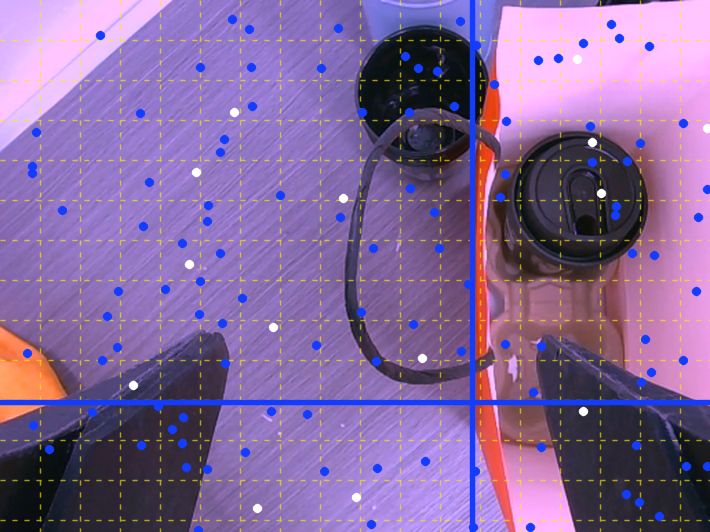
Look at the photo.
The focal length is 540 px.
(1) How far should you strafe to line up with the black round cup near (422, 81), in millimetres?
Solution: For the black round cup near (422, 81): 28 mm right.
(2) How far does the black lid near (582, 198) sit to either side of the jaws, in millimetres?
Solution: It's 122 mm right.
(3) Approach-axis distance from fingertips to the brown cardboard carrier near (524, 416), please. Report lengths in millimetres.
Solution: I'd say 99 mm.
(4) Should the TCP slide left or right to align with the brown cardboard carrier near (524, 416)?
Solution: Right.
